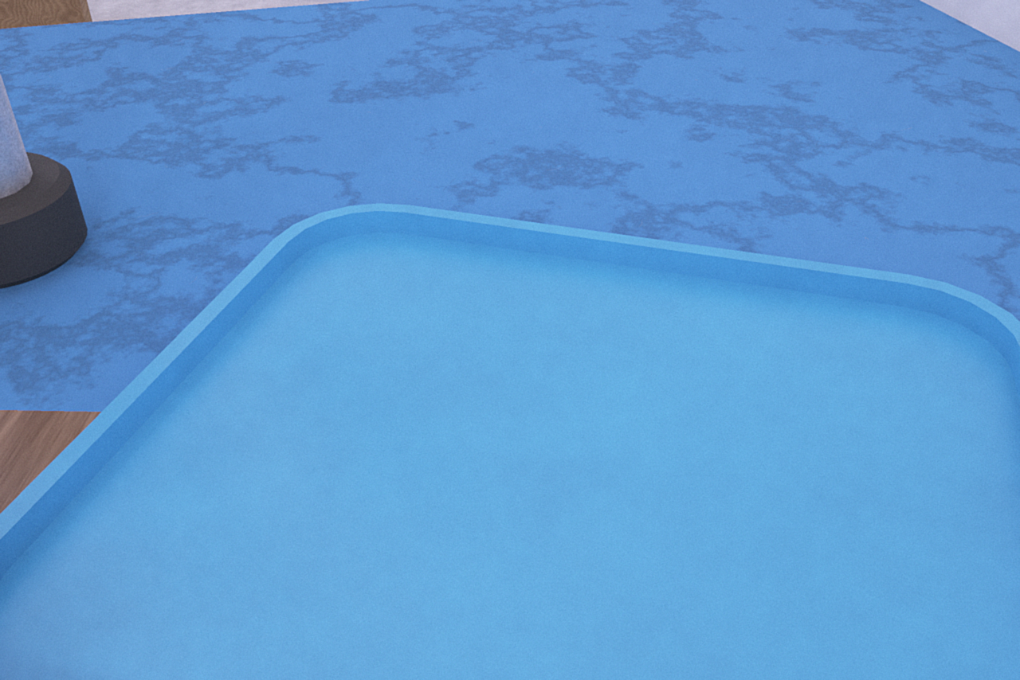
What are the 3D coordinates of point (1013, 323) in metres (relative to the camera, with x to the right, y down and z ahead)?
(0.190, -0.006, 0.365)

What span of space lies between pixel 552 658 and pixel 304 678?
0.066 meters

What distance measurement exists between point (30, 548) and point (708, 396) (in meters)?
0.227

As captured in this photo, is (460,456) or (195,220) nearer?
(460,456)

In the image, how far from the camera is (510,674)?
0.839 feet

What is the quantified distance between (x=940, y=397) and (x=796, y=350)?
0.175 ft

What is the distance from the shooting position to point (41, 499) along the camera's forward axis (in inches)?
11.62

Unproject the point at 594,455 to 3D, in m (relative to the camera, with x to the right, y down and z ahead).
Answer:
(0.028, 0.039, 0.324)

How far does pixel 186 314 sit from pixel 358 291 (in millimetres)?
71

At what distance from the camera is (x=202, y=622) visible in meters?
0.270

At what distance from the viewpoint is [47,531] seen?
0.299 m

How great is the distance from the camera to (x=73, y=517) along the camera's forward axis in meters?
0.303

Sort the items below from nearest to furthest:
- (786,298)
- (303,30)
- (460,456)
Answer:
(460,456), (786,298), (303,30)

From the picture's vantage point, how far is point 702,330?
0.382 meters

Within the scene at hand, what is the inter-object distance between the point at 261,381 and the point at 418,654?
0.138 m

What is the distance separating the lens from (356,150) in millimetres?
528

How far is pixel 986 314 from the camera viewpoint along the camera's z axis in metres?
0.372

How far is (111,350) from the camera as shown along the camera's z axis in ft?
1.248

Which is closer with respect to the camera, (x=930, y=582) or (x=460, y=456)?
(x=930, y=582)

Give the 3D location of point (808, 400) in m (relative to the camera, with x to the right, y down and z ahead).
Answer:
(0.107, 0.022, 0.347)

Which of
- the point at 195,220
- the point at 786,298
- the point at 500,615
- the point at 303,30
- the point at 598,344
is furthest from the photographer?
the point at 303,30

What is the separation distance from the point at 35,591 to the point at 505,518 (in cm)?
13.8
